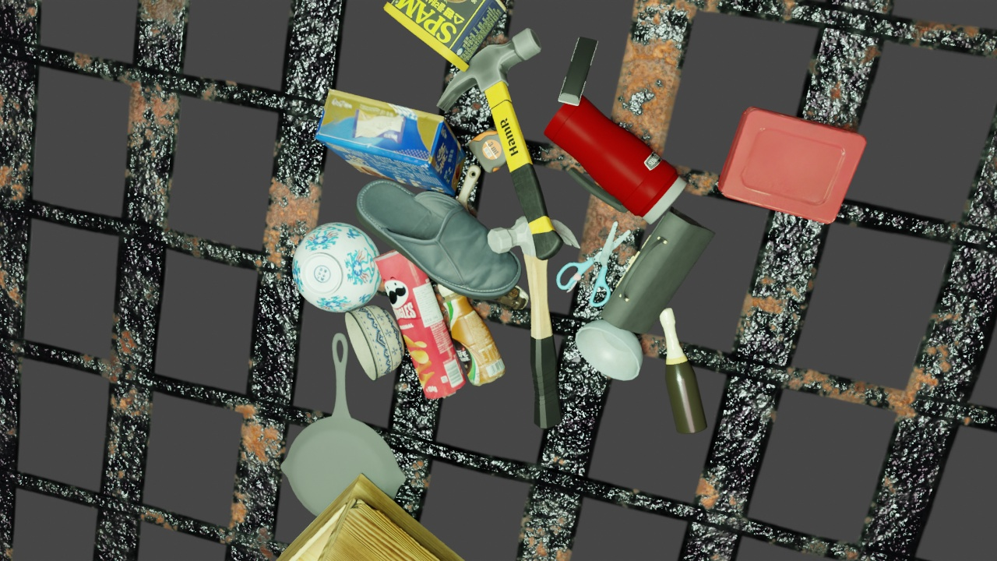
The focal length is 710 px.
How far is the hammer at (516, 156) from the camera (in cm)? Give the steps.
Edges: (519, 32), (544, 260)
Actual size parallel to the image plane ≈ 31.6 cm
Size in pixels = √((544 − 519)² + (260 − 32)²) = 229 px
Distance from the camera = focal length × actual size / size in pixels = 710 × 31.6 / 229 = 98.0 cm
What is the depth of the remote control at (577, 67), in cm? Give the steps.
Edges: (588, 38), (567, 104)
Actual size parallel to the image plane ≈ 9.6 cm
Size in pixels = √((588 − 567)² + (104 − 38)²) = 69 px
Distance from the camera = focal length × actual size / size in pixels = 710 × 9.6 / 69 = 98.8 cm
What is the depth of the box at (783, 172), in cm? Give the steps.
Edges: (730, 147), (851, 180)
Actual size parallel to the image plane ≈ 17.0 cm
Size in pixels = √((851 − 730)² + (180 − 147)²) = 125 px
Distance from the camera = focal length × actual size / size in pixels = 710 × 17.0 / 125 = 96.6 cm
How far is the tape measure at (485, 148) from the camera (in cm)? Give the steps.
Edges: (479, 133), (498, 170)
Actual size parallel to the image plane ≈ 6.0 cm
Size in pixels = √((498 − 479)² + (170 − 133)²) = 42 px
Distance from the camera = focal length × actual size / size in pixels = 710 × 6.0 / 42 = 101.4 cm
